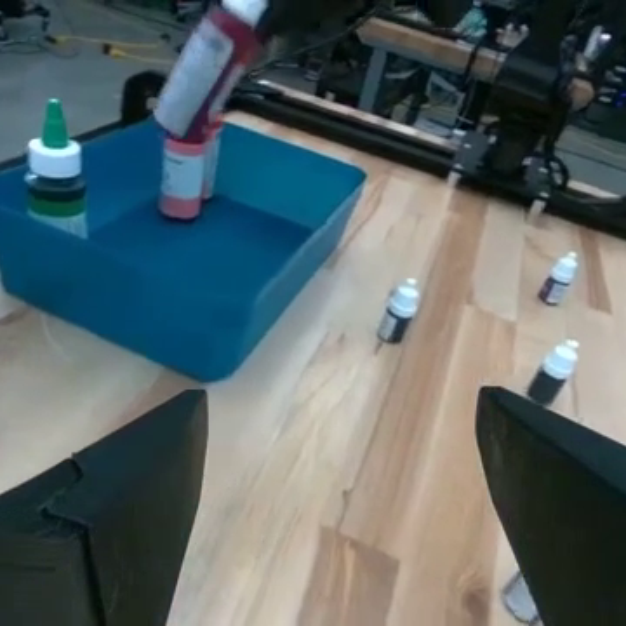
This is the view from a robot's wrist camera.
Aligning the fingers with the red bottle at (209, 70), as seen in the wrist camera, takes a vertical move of 8 cm up.
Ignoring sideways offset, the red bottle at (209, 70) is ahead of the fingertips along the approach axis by 27 cm.
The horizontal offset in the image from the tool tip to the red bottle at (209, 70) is 6 cm left.
